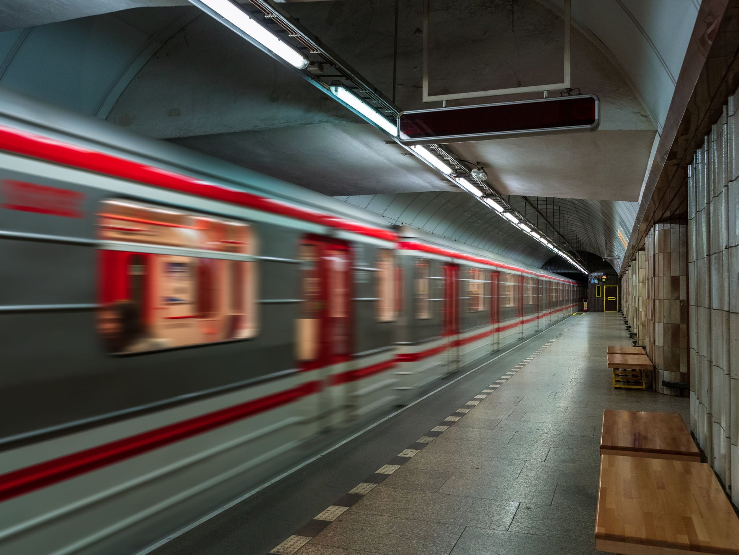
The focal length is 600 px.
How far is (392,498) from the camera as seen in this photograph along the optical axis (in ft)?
16.8

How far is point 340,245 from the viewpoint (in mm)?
6469

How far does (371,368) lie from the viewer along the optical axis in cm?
733

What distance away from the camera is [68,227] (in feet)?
10.1

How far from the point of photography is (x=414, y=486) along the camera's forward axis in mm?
5436

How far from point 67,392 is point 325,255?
3.35 metres

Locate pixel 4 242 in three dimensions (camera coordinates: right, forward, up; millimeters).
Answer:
(-1681, 2762, 161)

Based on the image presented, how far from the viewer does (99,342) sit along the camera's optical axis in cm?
323

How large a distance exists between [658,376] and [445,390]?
389 centimetres

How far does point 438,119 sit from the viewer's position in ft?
19.1

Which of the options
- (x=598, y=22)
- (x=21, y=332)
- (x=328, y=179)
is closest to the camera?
(x=21, y=332)

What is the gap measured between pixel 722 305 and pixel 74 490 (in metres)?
4.41

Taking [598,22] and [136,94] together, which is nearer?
[598,22]

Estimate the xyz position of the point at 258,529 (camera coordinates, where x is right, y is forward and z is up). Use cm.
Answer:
(-81, 441, -184)

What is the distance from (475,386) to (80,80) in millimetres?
8418

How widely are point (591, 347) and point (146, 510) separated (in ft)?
56.5

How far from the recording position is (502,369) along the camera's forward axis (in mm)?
13293

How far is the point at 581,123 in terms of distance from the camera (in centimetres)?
514

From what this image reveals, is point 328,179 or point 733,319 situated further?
point 328,179

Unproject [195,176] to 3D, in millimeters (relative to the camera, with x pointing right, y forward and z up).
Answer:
(-1203, 4171, 700)

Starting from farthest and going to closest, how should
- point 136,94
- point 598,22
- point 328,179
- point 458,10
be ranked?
point 328,179
point 136,94
point 458,10
point 598,22

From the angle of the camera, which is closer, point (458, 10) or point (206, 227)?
point (206, 227)

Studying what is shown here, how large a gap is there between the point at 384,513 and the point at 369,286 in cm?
302
